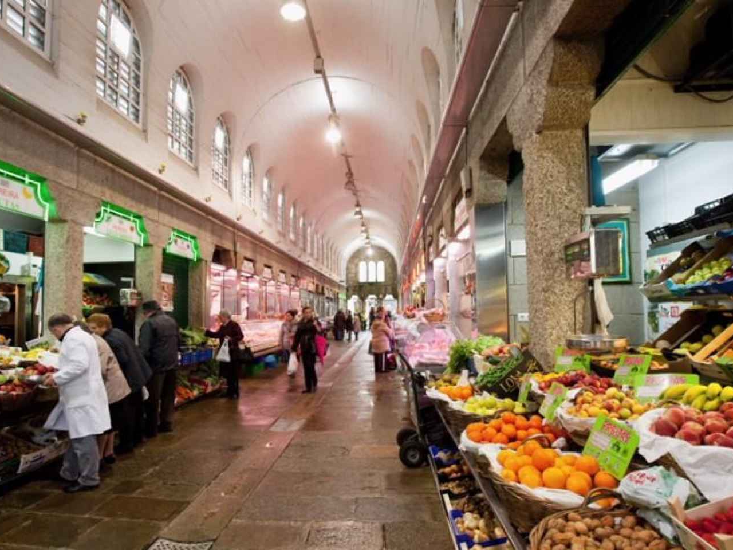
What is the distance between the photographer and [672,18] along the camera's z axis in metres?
3.03

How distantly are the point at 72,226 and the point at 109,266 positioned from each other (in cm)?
377

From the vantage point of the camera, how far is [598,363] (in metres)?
3.59

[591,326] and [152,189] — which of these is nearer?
[591,326]

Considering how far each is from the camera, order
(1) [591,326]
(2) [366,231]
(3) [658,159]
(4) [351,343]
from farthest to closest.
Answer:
1. (2) [366,231]
2. (4) [351,343]
3. (3) [658,159]
4. (1) [591,326]

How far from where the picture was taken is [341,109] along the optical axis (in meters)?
13.9

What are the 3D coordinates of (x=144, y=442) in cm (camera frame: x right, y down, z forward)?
(-256, 192, 574)

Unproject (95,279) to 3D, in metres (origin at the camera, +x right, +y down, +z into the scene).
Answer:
(-4.84, 0.09, 8.89)

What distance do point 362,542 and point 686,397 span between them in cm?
210

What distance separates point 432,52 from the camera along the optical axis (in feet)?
27.9

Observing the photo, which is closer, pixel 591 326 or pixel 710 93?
pixel 591 326

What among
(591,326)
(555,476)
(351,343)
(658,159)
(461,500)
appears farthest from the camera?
(351,343)

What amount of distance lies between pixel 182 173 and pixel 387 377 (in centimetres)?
606

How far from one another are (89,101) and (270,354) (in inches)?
335

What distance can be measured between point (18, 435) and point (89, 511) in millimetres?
1590

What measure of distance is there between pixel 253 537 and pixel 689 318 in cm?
383

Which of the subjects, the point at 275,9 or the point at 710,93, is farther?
the point at 275,9

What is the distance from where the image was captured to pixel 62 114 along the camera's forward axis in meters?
5.78

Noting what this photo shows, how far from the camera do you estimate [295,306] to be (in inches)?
793

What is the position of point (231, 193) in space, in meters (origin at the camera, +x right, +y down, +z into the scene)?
(-3.30, -1.98, 12.21)

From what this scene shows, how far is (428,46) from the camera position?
8.44 m

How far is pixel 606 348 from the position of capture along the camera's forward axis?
3.61m

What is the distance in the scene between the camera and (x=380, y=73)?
438 inches
